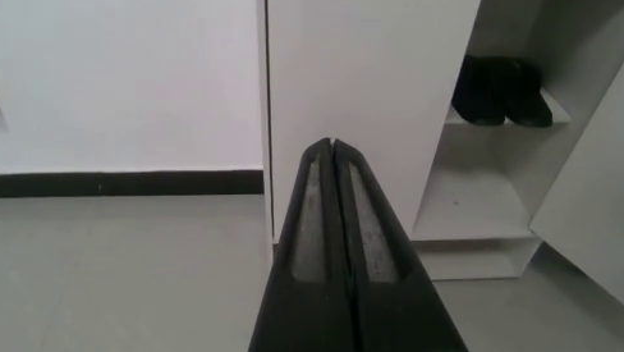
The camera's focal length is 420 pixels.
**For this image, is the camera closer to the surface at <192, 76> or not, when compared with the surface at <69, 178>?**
yes

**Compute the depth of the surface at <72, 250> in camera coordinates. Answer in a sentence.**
That's 0.804 metres.

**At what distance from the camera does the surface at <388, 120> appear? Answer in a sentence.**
It's about 0.533 metres away.

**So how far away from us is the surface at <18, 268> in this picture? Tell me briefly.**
Roughly 0.774 metres from the viewpoint.

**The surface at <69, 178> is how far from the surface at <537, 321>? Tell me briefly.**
Roughly 0.952 metres in a straight line.

